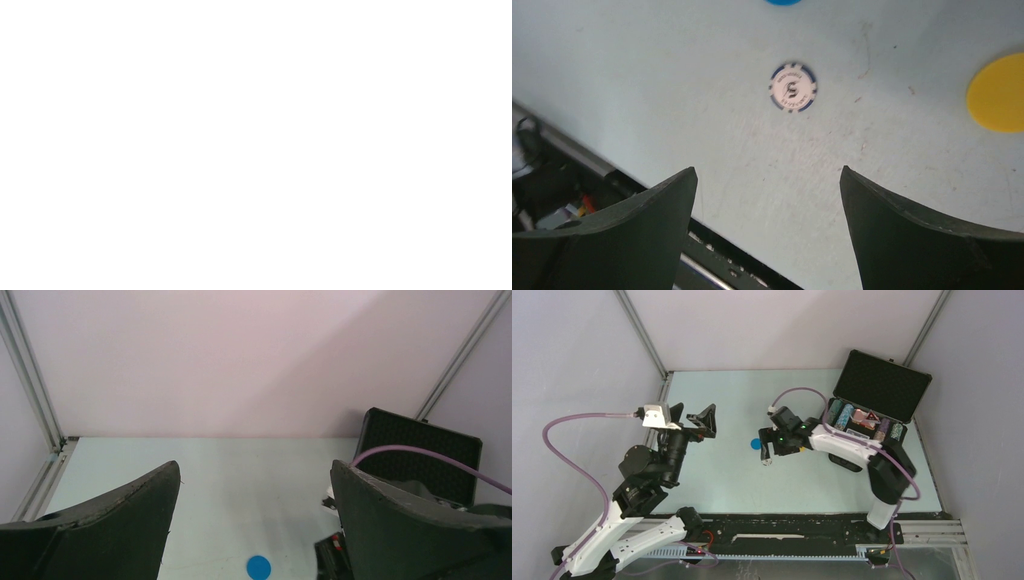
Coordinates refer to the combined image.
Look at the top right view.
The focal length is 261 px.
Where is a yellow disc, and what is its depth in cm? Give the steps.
Position in the image: (998, 91)
Endpoints: (994, 60), (994, 130)
Apparent size = 130 - 60 = 70 px
Actual size ≈ 4.6 cm
Depth = focal length * actual size / apparent size = 261 * 4.6 / 70 = 17.2 cm
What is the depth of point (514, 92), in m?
0.370
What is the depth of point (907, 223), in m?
0.078
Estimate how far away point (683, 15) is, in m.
0.229
